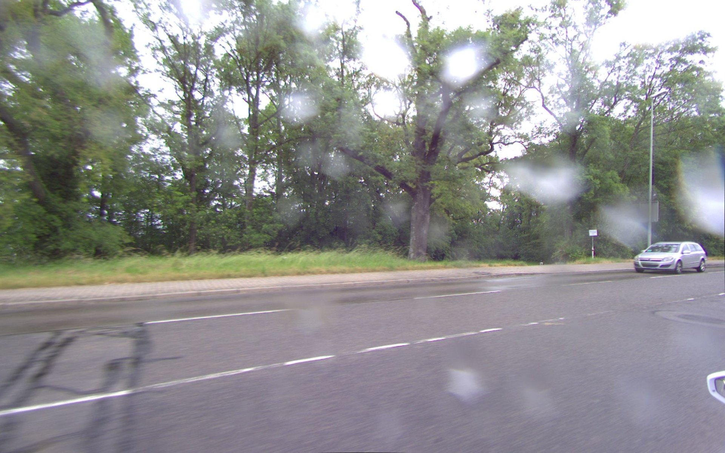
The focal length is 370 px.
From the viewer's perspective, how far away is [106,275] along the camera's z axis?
423 inches

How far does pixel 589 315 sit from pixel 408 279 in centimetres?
666

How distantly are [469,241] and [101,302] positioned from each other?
73.6 m

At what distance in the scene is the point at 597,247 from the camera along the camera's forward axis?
87.6ft

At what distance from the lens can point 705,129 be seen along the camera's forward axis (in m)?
28.0

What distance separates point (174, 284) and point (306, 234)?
2318 cm

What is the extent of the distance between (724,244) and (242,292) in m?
47.9

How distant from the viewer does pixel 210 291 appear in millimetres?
9688

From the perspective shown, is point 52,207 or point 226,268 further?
point 52,207

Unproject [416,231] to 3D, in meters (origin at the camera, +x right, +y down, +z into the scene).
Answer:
(2.81, 0.11, 20.47)

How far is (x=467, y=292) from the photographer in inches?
382

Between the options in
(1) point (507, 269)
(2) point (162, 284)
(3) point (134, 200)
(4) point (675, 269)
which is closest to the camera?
(2) point (162, 284)

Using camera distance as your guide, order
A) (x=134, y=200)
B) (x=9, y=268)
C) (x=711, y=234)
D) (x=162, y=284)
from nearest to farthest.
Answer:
(x=162, y=284) → (x=9, y=268) → (x=134, y=200) → (x=711, y=234)

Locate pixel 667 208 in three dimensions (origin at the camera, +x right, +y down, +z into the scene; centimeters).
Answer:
(2428, -155, 2983)

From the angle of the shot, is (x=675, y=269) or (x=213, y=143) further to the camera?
(x=213, y=143)

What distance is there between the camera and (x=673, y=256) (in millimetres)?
17383

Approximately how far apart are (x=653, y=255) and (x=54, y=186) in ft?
96.3

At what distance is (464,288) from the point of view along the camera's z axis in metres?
10.7

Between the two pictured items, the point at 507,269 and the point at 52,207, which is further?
the point at 52,207

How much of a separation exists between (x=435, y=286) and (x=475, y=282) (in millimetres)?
1944

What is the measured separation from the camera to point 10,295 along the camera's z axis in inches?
329

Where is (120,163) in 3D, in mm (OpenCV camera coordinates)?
(-12566, -3222, 19054)

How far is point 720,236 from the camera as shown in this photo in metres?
37.0
